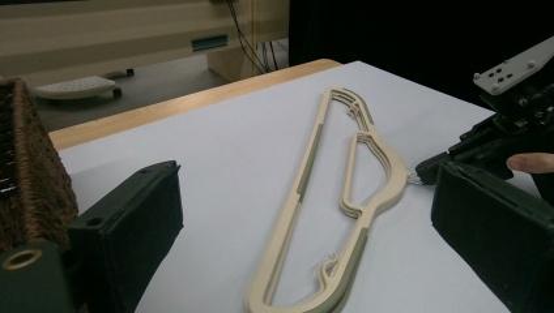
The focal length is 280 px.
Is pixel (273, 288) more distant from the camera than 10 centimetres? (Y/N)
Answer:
Y
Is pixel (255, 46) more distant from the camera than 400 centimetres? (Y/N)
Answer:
N
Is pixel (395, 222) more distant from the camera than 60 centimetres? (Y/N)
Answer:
N
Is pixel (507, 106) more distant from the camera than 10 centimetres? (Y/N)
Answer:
Y
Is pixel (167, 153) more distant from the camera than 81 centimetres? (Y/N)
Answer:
N
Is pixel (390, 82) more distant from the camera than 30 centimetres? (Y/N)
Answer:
Y
